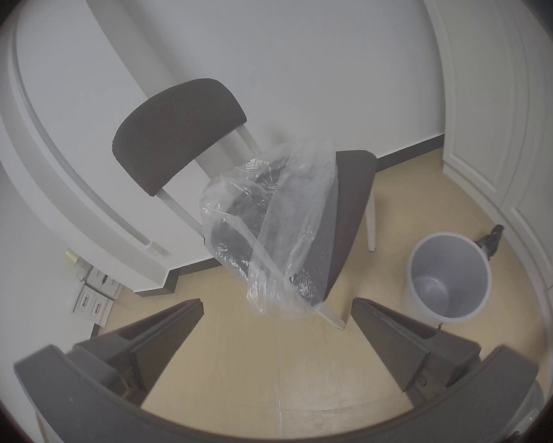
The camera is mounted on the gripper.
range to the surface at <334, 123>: 696 mm
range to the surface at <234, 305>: 750 mm
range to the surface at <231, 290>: 819 mm
